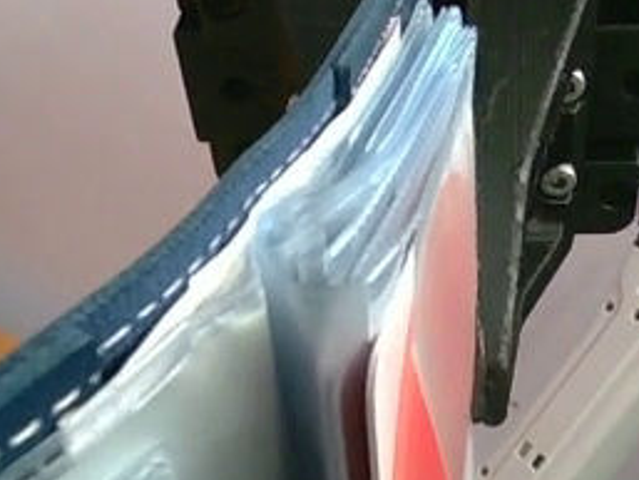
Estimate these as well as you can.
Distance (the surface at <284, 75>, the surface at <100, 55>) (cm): 59.7
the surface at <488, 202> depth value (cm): 13.9
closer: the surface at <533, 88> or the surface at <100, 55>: surface at <533, 88>
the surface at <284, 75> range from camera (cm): 19.9
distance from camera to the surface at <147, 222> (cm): 79.9
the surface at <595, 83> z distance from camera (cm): 18.8
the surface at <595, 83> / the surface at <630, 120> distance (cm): 1.2
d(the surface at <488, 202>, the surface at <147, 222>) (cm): 67.9
